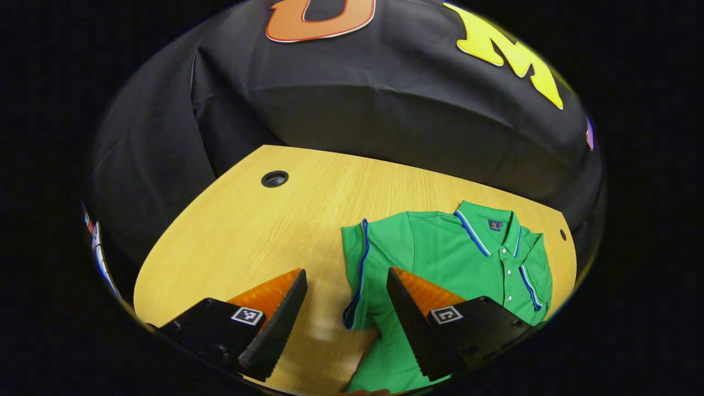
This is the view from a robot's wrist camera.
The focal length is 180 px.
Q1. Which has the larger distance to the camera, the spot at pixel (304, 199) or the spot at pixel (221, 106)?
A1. spot at pixel (221, 106)

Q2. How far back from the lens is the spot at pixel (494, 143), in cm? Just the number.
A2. 27.0

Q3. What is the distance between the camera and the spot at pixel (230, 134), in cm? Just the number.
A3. 40.6

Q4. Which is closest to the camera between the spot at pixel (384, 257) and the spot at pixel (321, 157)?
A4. spot at pixel (384, 257)

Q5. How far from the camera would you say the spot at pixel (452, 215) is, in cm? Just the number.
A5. 26.1

